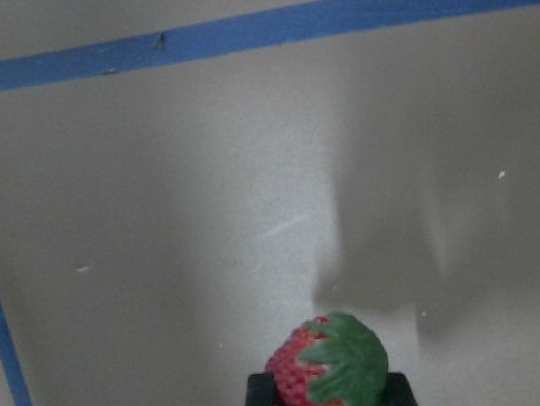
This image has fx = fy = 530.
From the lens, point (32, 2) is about 0.18 m away.
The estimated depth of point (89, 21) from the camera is 0.17 m.
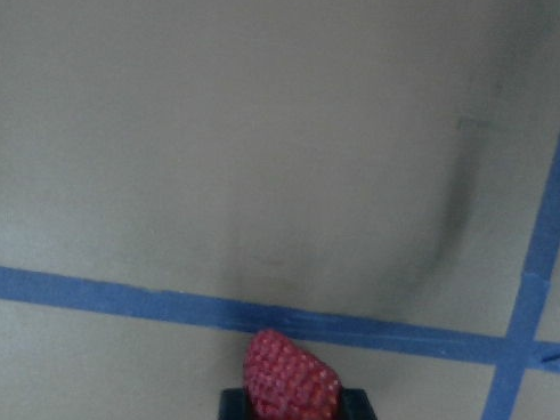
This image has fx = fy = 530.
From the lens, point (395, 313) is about 0.17 m away.
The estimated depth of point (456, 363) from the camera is 0.17 m.
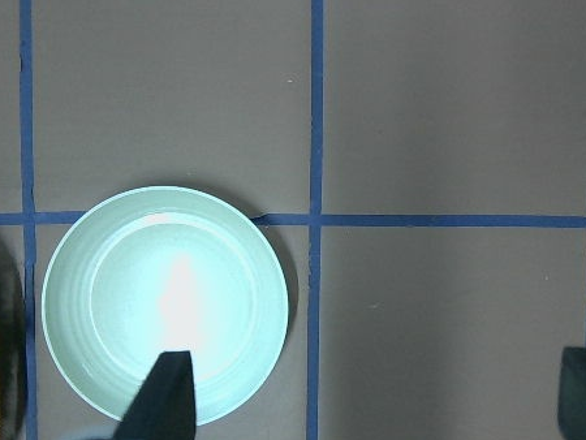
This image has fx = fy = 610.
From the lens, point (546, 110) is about 0.50 m away.
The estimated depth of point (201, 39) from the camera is 0.51 m.
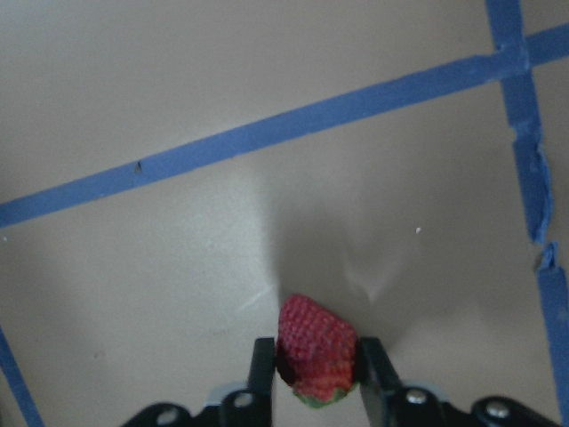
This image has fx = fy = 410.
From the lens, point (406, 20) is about 0.13 m away.
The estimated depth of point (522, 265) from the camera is 0.15 m.
